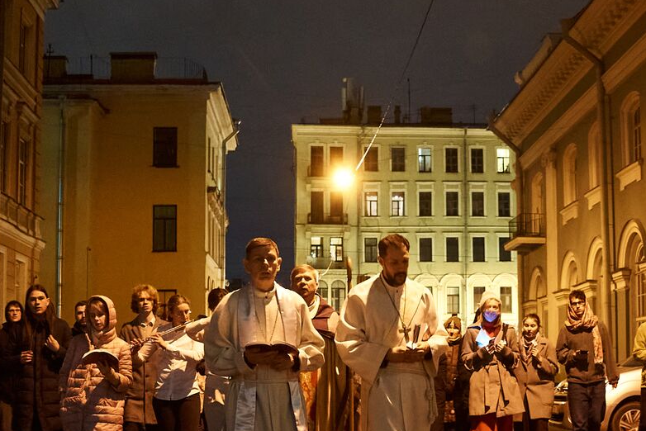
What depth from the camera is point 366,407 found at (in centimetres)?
757

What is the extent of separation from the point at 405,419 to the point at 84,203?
4037 cm

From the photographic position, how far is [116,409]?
8.74 meters

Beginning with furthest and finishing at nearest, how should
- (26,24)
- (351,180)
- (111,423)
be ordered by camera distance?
(351,180)
(26,24)
(111,423)

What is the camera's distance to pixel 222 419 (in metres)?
9.09

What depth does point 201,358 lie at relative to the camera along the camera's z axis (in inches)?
386

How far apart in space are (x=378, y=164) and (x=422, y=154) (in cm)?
268

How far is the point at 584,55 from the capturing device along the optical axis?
93.9ft

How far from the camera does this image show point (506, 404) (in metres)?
10.7

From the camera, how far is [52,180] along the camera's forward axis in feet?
150

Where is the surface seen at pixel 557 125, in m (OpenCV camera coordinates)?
(6.83, -2.61, 32.71)

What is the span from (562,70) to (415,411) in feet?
84.0

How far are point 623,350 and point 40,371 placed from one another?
726 inches

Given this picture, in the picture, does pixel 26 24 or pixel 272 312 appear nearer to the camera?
pixel 272 312

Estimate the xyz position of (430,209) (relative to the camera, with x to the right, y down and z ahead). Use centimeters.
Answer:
(644, -37, 6707)

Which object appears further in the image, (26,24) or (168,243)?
(168,243)

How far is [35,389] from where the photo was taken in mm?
10721

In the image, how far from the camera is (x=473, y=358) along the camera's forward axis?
1051 centimetres

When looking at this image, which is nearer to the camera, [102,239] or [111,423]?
[111,423]

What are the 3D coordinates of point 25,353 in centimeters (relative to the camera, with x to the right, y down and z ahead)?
(-283, 132, 1079)

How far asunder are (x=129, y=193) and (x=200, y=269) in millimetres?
4224

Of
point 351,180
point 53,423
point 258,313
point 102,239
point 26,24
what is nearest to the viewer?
point 258,313

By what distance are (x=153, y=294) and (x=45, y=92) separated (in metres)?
37.6
